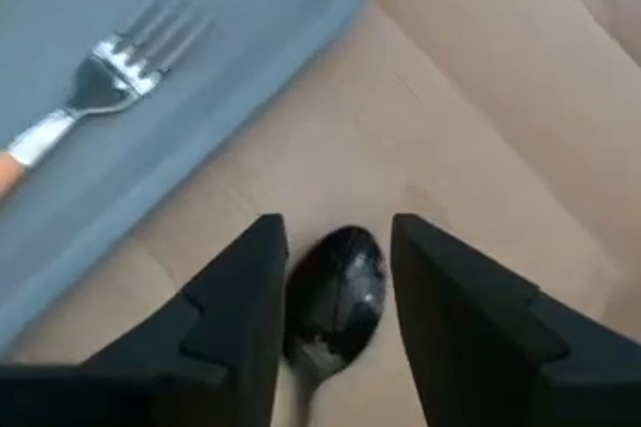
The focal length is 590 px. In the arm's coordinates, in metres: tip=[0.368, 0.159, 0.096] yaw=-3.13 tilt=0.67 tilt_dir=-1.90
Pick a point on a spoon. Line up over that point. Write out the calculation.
Spoon: at (335, 289)
Where the gripper would land: (245, 265)
Error right in the image ≈ 0.028 m
Error up in the image ≈ -0.008 m
Image right, in the arm's axes = (cos(yaw), sin(yaw)) = (cos(-3.13), sin(-3.13)) = (-1.000, -0.012)
Image up, in the arm's axes = (-sin(yaw), cos(yaw)) = (0.012, -1.000)
Move = error right * image right + error up * image up = 0.028 * (-1.000, -0.012) + (-0.008) * (0.012, -1.000) = (-0.028, 0.008) m
New position = tip + move = (0.368, 0.159) + (-0.028, 0.008) = (0.340, 0.167) m
Length of the move = sqrt((-0.028)^2 + 0.008^2) = 0.029 m
Lined up before moving (within 0.02 m)? 0.029 >= 0.02, so no
